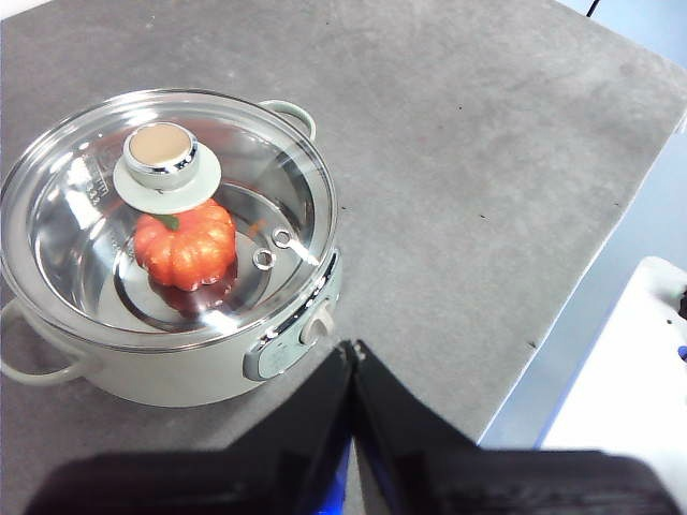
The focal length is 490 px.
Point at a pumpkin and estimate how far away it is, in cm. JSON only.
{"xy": [185, 249], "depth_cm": 37.4}
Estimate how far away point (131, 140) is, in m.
0.322
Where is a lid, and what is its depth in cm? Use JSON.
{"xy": [158, 150], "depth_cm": 31.8}
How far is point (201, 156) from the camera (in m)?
0.340
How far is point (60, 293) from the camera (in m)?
0.332
